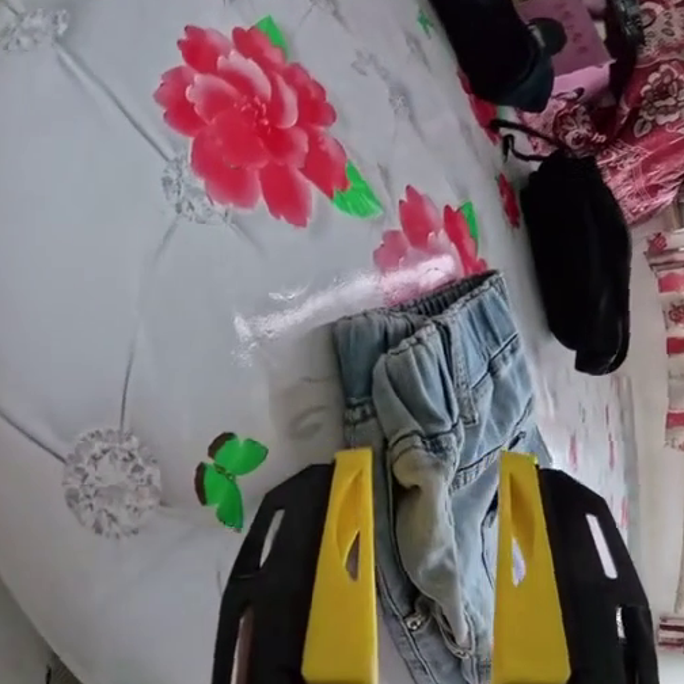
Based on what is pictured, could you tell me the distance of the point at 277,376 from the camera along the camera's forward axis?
160 millimetres

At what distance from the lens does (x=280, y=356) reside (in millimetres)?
163

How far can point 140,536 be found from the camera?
0.10 meters

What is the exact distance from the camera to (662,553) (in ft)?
4.36

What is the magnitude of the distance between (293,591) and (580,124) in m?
0.90

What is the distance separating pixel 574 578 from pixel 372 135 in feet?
0.90

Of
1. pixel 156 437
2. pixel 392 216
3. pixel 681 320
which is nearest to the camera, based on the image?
pixel 156 437

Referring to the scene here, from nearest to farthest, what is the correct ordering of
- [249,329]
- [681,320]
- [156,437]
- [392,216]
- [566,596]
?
1. [566,596]
2. [156,437]
3. [249,329]
4. [392,216]
5. [681,320]

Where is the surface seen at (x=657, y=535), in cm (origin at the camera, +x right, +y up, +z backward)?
(163.6, -93.5, -134.6)

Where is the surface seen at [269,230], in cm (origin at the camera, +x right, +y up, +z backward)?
(-3.3, 5.0, -17.4)

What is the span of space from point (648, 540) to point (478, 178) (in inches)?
84.08

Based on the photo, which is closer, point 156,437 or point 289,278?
point 156,437

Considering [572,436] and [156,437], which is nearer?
[156,437]

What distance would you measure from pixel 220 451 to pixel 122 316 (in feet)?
0.18

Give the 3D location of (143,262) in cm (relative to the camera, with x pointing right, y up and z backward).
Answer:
(-6.8, 3.0, -12.8)

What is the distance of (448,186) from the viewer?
32.2cm

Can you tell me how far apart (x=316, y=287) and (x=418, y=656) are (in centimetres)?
19.3

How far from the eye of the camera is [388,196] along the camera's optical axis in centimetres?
25.3

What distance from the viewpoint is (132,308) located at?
0.400 feet

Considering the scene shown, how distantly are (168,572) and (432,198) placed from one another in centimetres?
29.3

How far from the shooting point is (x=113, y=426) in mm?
109

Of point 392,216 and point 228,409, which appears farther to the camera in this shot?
point 392,216

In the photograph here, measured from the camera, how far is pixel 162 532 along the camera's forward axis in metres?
0.11
